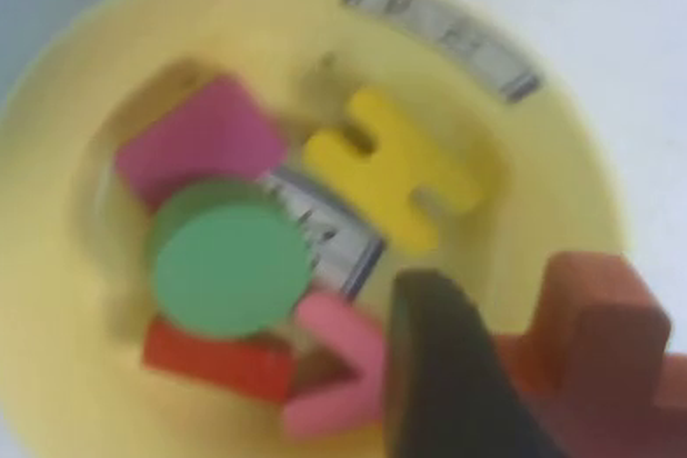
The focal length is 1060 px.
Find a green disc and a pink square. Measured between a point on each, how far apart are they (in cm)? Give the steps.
Green disc: pixel (232, 260), depth ≈ 21.3 cm
Pink square: pixel (216, 134), depth ≈ 22.0 cm
Gap across the image ≈ 2.6 cm
Depth gap = 22.0 − 21.3 = 0.7 cm
Total distance = √(gap across the image² + depth gap²) = √(2.6² + 0.7²) = 2.7 cm
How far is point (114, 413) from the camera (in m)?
0.223
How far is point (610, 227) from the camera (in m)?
0.186
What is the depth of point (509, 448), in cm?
8.0
